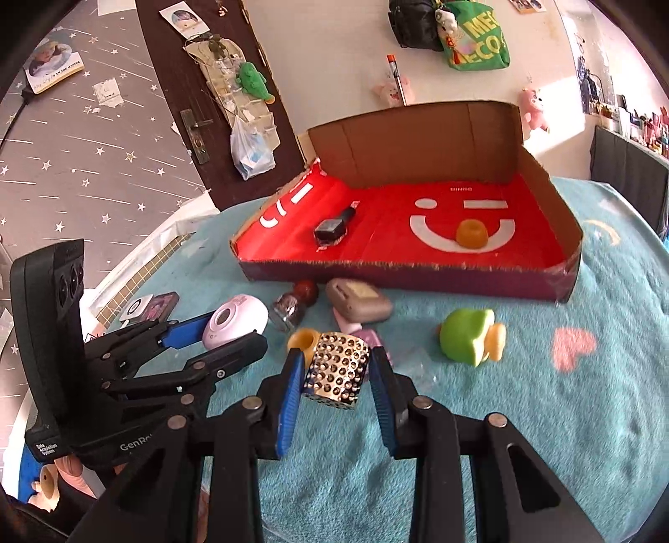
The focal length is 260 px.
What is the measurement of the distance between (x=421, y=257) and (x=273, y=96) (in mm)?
1327

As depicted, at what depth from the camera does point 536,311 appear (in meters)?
0.167

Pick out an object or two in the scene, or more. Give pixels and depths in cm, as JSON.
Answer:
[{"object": "studded cylinder", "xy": [337, 368], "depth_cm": 10.7}]

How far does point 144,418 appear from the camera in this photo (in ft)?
0.254

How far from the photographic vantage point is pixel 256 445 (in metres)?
0.062

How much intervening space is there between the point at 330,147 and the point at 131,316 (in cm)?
48.0

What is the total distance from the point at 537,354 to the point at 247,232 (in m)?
0.331

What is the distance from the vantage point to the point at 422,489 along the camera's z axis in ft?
0.143

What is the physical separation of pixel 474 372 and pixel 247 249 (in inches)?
11.12

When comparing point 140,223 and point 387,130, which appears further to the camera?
point 140,223

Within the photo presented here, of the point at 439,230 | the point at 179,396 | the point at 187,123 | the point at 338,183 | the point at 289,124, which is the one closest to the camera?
the point at 179,396

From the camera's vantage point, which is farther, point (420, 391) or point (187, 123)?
point (187, 123)

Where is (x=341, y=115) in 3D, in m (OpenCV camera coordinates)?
(0.035, -0.997, 1.215)

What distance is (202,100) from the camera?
75.9 cm

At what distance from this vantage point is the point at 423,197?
35.7 cm

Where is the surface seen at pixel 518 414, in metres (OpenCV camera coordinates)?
(0.118, 0.080, 0.120)

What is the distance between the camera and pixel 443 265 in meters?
0.181

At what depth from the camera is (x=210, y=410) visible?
0.632 feet
